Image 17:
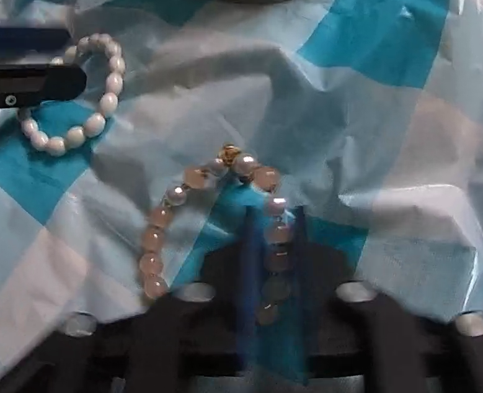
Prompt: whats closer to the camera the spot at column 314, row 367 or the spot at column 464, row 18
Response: The spot at column 314, row 367

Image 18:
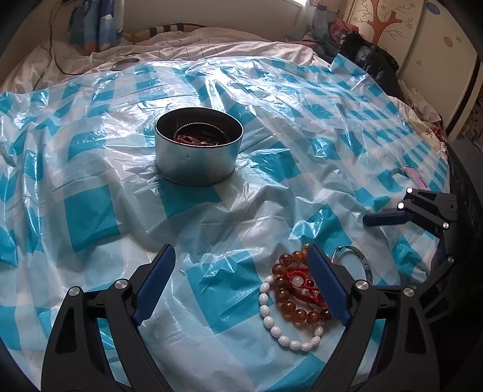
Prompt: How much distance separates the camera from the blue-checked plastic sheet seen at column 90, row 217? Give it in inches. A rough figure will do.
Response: About 5 inches

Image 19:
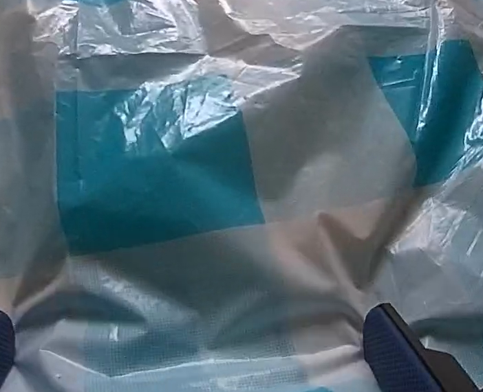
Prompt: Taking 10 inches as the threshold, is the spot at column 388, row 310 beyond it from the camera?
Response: No

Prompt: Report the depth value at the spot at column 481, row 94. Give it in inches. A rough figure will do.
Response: About 6 inches

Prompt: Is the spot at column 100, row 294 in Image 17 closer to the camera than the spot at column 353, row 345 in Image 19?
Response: No

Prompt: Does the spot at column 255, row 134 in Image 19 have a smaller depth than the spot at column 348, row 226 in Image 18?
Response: Yes

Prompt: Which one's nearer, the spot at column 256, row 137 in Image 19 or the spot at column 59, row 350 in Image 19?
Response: The spot at column 59, row 350 in Image 19

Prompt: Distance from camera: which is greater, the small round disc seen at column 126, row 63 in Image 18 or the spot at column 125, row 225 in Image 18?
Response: The small round disc seen at column 126, row 63 in Image 18

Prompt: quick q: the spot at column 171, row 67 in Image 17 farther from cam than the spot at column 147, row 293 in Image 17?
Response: Yes

